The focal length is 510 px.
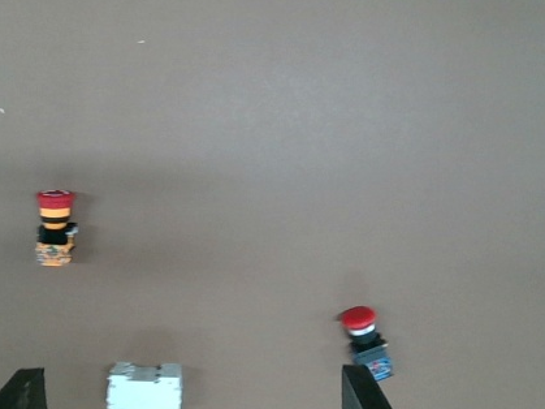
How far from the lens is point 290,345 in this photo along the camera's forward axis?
1.924ft

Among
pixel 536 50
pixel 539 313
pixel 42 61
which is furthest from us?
pixel 539 313

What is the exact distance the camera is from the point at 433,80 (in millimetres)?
567

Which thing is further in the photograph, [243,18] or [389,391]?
[389,391]

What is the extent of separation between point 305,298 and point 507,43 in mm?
361

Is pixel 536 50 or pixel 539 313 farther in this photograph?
pixel 539 313

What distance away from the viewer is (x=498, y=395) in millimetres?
627

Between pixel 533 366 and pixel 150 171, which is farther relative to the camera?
pixel 533 366

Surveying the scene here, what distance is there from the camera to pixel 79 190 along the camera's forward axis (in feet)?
1.75

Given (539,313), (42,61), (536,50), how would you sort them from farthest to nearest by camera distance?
1. (539,313)
2. (536,50)
3. (42,61)

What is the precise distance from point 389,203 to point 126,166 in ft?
0.97

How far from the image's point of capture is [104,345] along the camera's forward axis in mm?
560

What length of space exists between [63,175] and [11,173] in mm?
56

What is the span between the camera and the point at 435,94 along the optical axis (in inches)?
22.40

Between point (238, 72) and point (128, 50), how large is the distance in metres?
0.12

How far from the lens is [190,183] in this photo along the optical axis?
54.8 cm

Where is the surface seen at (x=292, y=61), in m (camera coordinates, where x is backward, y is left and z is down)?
(-0.545, -0.020, -0.154)

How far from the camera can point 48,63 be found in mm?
512

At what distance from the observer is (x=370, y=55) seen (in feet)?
1.82

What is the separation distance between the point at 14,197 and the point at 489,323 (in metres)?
0.56

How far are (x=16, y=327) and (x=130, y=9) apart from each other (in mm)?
373

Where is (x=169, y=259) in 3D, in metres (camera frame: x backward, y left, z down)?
(-0.556, 0.115, 0.062)

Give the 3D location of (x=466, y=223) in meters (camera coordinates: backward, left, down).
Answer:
(-0.593, -0.218, 0.021)
